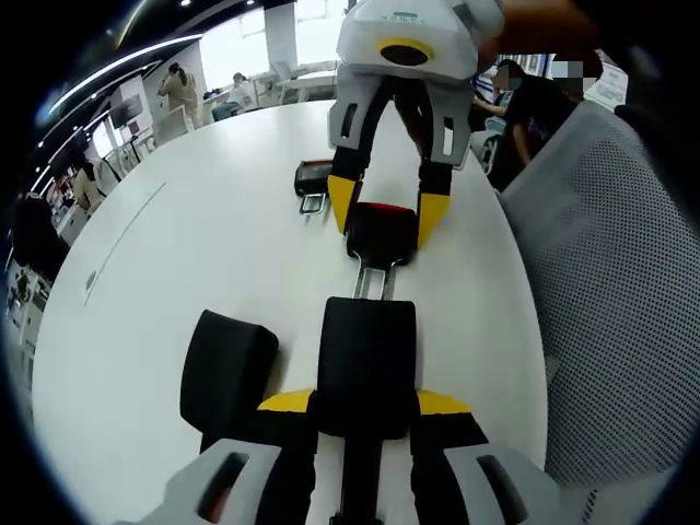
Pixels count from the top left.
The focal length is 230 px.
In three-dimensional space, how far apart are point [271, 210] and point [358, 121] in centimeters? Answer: ~13.0 cm.
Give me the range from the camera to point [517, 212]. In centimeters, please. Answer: ~21.5 cm.
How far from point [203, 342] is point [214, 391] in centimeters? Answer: ~3.0 cm.
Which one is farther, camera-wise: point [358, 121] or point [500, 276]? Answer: Point [500, 276].
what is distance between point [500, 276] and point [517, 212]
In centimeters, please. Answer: ~10.4 cm.
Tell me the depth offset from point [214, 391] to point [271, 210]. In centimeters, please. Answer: ~12.3 cm.
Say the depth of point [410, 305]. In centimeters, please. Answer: ~12.4 cm.
